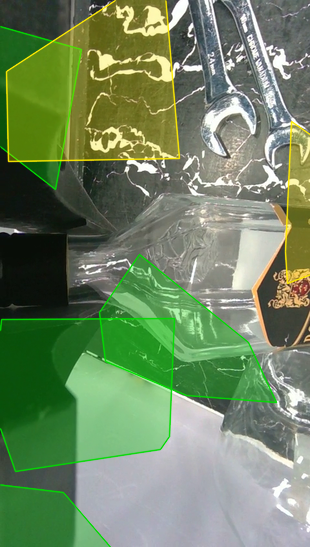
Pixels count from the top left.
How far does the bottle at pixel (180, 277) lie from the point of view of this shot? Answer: roughly 11.0 centimetres
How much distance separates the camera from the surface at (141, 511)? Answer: roughly 23.8 centimetres
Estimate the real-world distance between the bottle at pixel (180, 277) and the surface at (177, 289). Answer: roughly 0.5 centimetres
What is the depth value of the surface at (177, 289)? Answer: roughly 11.0 centimetres
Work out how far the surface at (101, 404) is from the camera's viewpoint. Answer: roughly 35.1 centimetres
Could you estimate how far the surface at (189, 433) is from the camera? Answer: roughly 32.2 centimetres
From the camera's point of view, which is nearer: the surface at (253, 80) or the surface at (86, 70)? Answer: the surface at (253, 80)
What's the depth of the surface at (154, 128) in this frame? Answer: roughly 27.9 centimetres
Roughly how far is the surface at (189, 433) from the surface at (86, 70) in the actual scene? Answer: roughly 42.6 centimetres
